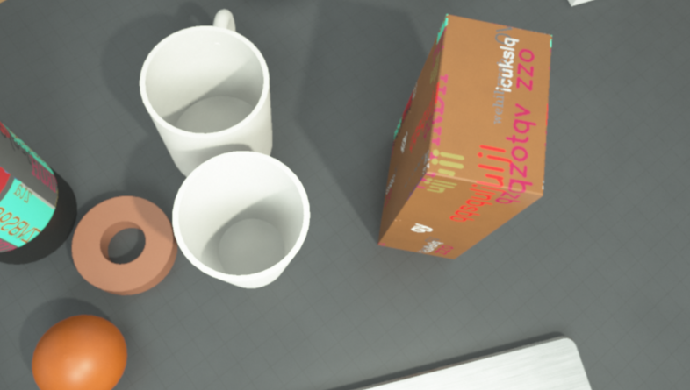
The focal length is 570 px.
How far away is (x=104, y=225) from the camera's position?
0.410m

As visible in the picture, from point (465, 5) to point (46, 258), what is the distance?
41.3 cm

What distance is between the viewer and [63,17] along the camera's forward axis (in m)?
0.480

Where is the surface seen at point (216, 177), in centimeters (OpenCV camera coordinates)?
(-8.2, -1.1, 36.0)

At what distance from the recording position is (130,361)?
402 mm

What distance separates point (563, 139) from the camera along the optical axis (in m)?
0.490

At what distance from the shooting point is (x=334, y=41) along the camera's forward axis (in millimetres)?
499

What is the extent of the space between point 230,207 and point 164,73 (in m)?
0.104

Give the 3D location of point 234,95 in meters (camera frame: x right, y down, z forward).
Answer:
(-0.090, -0.081, 0.465)

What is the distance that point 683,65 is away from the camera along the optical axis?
527 millimetres

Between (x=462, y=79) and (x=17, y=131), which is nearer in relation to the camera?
(x=462, y=79)

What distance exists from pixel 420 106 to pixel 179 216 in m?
0.162

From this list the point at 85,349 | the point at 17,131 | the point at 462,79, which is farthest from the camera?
the point at 17,131

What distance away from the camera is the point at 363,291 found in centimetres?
43.3

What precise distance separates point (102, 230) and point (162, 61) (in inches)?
5.09

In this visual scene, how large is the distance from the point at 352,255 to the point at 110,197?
19.2cm

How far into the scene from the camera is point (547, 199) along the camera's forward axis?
0.472 metres

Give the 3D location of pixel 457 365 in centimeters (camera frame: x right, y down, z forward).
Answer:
(8.1, 12.3, 41.2)

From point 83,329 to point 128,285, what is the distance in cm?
4.8

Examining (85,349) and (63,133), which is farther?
(63,133)

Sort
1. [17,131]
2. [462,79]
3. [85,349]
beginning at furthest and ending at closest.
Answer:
[17,131] > [85,349] > [462,79]

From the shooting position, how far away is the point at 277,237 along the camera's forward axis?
43.5cm
